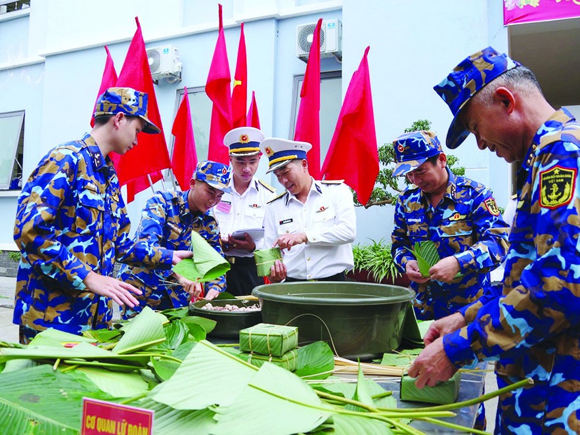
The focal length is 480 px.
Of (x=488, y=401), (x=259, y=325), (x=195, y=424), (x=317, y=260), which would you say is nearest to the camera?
(x=195, y=424)

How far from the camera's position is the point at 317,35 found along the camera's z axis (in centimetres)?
526

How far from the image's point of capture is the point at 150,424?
2.29 feet

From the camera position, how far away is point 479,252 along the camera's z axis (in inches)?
89.2

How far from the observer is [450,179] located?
257 centimetres

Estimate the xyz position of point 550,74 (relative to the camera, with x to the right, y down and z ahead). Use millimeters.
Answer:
(4567, -2502, 8438)

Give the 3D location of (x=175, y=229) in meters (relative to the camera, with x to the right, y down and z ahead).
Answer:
(-0.65, 0.07, 2.77)

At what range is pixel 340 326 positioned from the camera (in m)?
1.40

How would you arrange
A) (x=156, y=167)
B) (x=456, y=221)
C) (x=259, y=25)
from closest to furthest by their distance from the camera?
1. (x=456, y=221)
2. (x=156, y=167)
3. (x=259, y=25)

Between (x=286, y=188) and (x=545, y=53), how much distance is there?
6017mm

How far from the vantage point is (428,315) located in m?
2.54

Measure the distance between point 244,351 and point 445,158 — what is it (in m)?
1.75

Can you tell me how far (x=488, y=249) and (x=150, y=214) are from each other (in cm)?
178

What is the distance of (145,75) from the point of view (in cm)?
525

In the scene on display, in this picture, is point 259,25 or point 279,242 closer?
point 279,242

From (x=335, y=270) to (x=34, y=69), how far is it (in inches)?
350

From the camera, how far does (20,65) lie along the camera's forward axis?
31.2ft

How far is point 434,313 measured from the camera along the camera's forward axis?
2520 millimetres

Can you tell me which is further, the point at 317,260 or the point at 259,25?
the point at 259,25

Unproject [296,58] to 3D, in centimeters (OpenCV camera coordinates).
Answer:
(10, -232, 708)

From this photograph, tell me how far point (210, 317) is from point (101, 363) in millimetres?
628

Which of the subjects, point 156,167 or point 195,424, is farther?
point 156,167

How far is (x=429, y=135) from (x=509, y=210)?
1.87 metres
